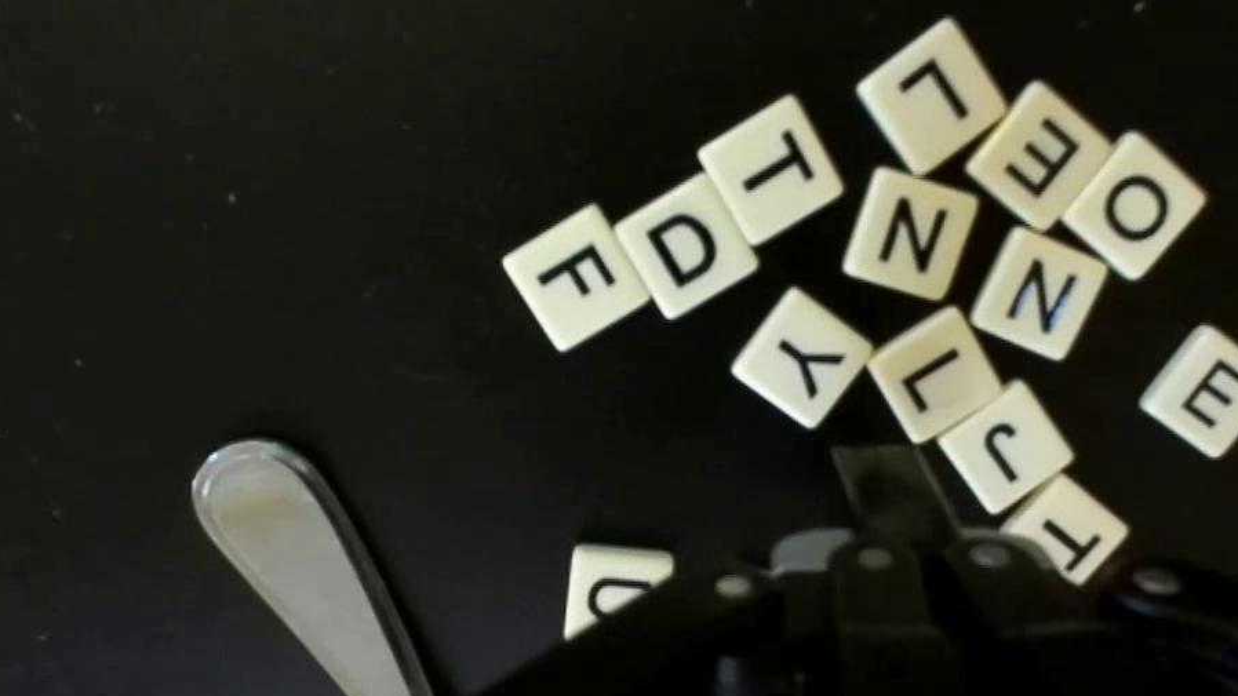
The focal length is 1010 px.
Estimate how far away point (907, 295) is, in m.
0.18
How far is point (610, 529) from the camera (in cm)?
18.5
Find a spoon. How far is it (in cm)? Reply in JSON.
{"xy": [315, 586], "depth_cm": 18.4}
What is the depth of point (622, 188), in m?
0.17
